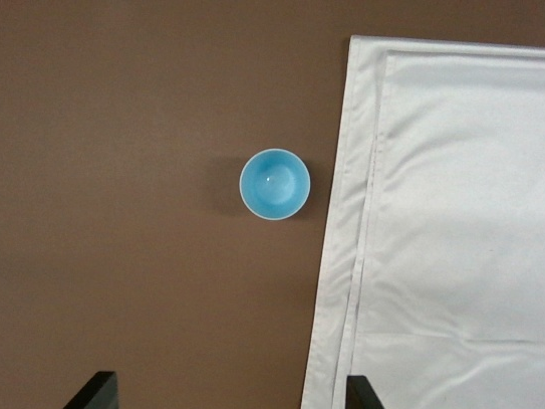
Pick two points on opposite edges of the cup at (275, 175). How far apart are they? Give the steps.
Real size ~ 8.6 cm
Endpoints: (275, 149), (275, 220)
Size in the image = 220 - 149 = 71 px
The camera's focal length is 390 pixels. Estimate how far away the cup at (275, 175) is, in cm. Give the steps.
Distance from the camera = focal length * real size / size in the image = 390 * 8.6 / 71 = 47.2 cm
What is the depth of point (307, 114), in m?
0.488
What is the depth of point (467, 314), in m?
0.515
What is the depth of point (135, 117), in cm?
49.9
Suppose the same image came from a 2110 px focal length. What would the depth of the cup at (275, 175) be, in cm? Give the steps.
Distance from the camera = focal length * real size / size in the image = 2110 * 8.6 / 71 = 255.6 cm
